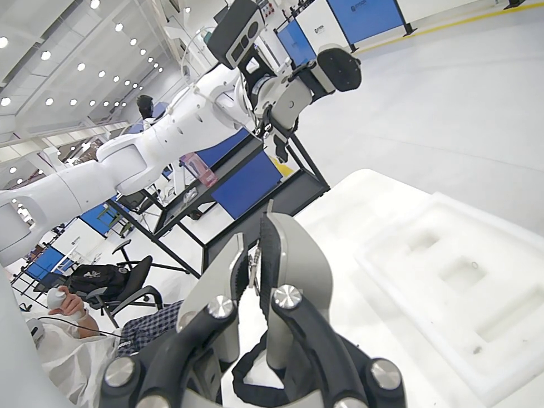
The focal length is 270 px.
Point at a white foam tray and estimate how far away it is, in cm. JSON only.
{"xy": [501, 300], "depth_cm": 32.5}
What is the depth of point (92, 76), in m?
5.44
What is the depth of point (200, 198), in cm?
127.8
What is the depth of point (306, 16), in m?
4.86
